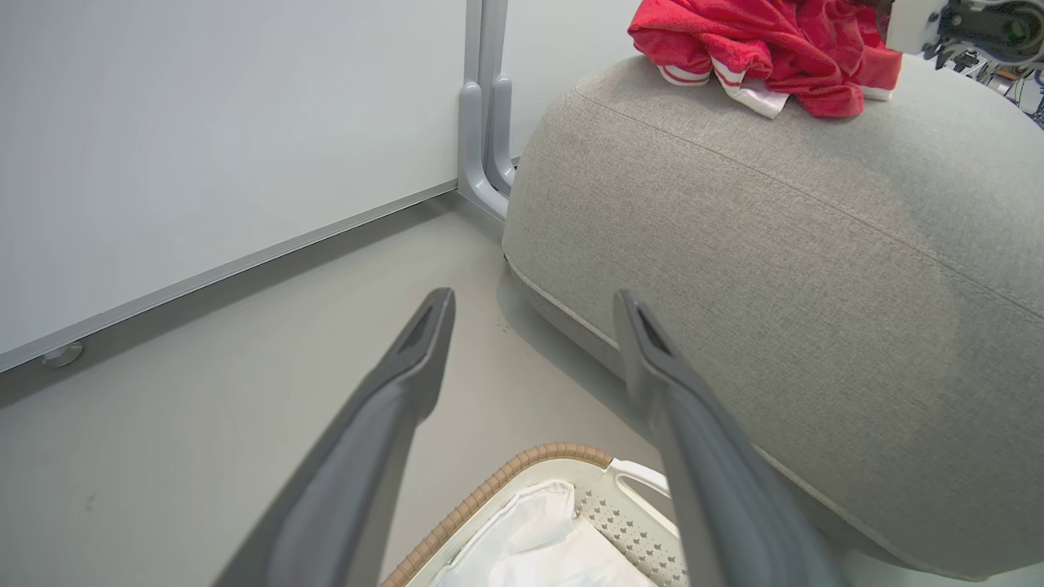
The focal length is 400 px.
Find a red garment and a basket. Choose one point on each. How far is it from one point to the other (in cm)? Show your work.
Red garment: at (799, 43), depth ≈ 29.6 cm
Basket: at (636, 528), depth ≈ 30.4 cm
Gap in the image plane ≈ 39.5 cm
Depth gap = 30.4 − 29.6 = 0.8 cm
Straight-line distance = √(gap in the image plane² + depth gap²) = √(39.5² + 0.8²) = 39.5 cm
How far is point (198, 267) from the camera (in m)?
0.494
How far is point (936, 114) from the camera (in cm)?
31.2
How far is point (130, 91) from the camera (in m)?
0.352
